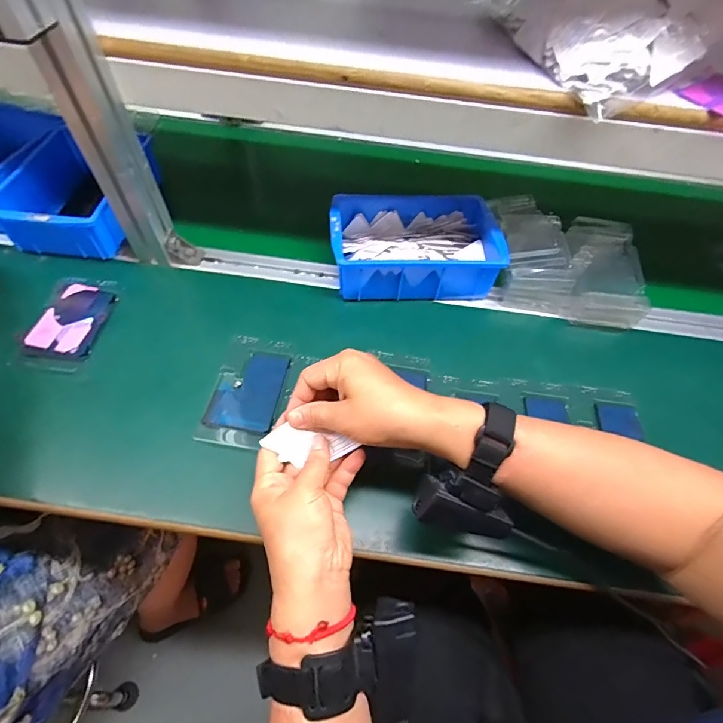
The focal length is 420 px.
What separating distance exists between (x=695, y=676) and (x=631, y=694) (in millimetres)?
66

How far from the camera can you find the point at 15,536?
0.520 meters

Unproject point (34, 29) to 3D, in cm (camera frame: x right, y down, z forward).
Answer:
(-23.5, -23.8, 30.4)

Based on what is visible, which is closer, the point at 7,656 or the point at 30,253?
the point at 7,656

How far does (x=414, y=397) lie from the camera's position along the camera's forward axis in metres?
0.316

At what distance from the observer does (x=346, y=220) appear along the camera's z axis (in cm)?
54.4

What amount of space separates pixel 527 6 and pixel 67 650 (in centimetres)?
85.8

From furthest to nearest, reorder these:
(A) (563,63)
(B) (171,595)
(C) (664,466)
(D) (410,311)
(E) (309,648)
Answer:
(B) (171,595)
(D) (410,311)
(A) (563,63)
(C) (664,466)
(E) (309,648)

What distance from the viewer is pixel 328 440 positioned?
355 millimetres

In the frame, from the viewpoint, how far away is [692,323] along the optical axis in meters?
0.533

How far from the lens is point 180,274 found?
52.4cm

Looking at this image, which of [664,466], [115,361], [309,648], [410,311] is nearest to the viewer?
[309,648]

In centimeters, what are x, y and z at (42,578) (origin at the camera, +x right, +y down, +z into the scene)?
(-37.4, 25.5, 49.7)

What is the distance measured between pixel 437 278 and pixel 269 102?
0.396 m

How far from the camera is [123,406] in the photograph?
1.447ft

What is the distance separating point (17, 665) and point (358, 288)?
553 mm

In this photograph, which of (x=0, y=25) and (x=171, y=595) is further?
(x=171, y=595)

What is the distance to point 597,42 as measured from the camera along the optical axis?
0.351 meters

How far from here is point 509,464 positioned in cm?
30.4

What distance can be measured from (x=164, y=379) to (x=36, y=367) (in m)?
0.123

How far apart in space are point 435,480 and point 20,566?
49.8cm

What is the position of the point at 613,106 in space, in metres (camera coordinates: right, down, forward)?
(0.216, -0.218, 0.363)
